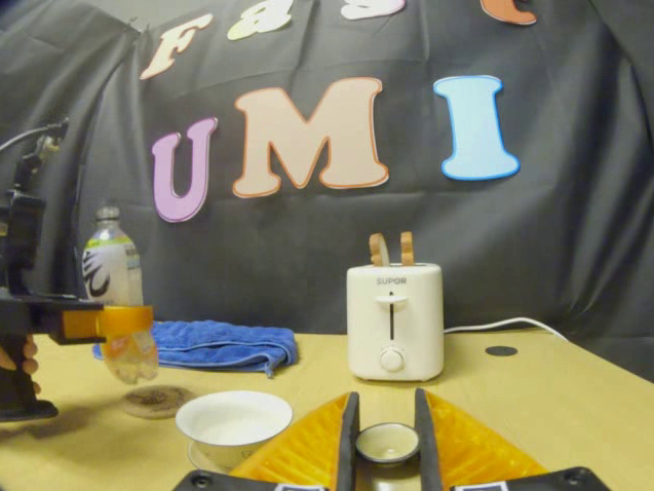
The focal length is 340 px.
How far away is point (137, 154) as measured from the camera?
101.1 cm

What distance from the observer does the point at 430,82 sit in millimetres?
709

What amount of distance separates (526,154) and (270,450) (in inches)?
30.37

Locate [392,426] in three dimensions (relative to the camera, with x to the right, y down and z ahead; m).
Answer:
(0.024, 0.087, 0.117)

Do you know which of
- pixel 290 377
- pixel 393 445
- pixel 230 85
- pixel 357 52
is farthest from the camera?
pixel 230 85

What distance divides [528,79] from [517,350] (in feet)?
2.426

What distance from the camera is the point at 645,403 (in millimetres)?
191

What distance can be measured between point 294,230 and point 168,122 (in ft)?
2.194

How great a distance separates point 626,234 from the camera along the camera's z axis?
47.8 centimetres

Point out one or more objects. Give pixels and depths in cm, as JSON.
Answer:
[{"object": "open white teacup", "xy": [234, 421], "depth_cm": 21.0}, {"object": "round brown coaster", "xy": [157, 400], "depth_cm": 32.8}]

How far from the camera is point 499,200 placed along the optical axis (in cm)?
63.7

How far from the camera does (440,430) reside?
9.7 cm

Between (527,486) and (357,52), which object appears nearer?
(527,486)

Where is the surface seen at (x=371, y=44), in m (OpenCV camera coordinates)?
(0.091, -0.647, 0.763)

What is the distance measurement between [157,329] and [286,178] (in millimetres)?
508

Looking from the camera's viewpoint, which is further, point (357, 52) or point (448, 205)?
point (357, 52)

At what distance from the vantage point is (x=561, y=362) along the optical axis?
15.44 inches

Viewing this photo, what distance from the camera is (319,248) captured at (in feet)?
2.607
